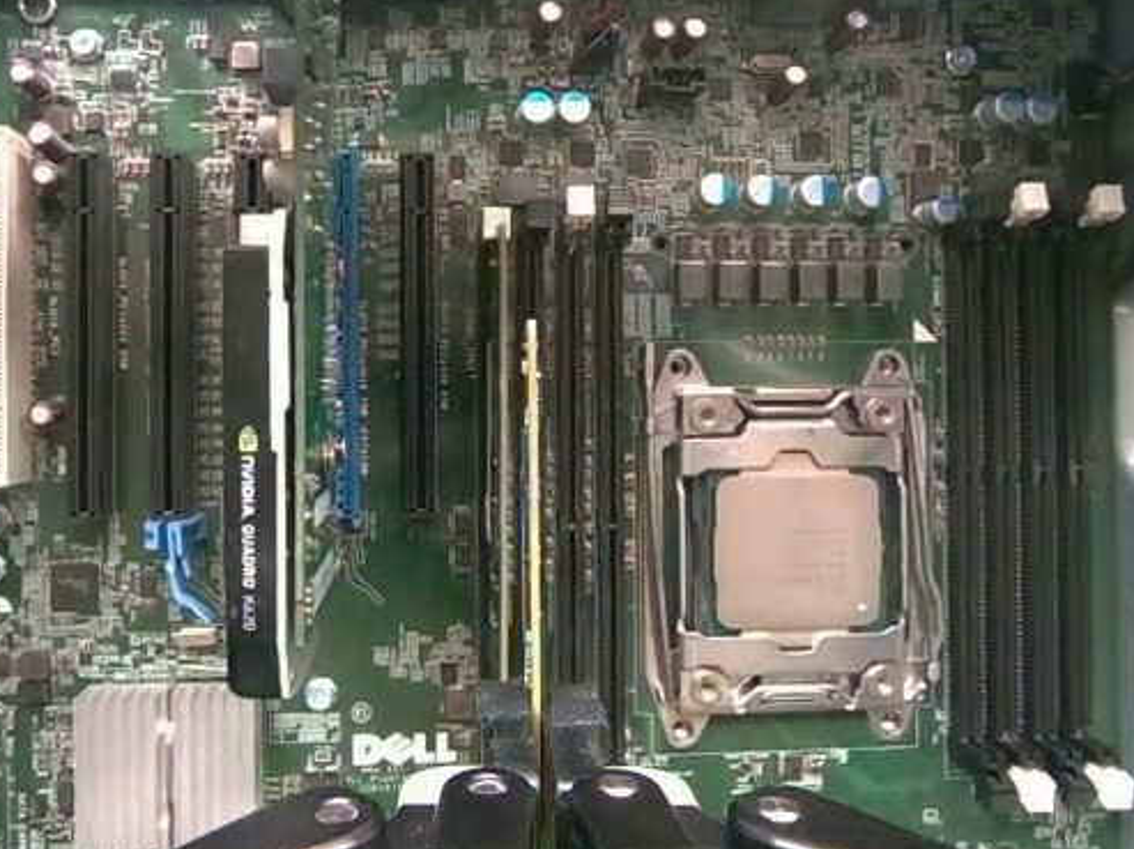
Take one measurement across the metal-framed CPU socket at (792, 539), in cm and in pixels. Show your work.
True size: about 8.3 cm
Opposite edges: (792, 389), (792, 712)
Size in pixels = 712 - 389 = 323 px
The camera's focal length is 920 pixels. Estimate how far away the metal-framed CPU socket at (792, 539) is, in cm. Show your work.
Distance = focal length * true size / size in pixels = 920 * 8.3 / 323 = 23.6 cm
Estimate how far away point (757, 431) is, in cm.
23.3
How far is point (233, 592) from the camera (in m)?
0.162
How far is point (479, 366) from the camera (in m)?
0.233
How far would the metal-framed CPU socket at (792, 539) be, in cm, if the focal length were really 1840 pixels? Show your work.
Distance = focal length * true size / size in pixels = 1840 * 8.3 / 323 = 47.3 cm
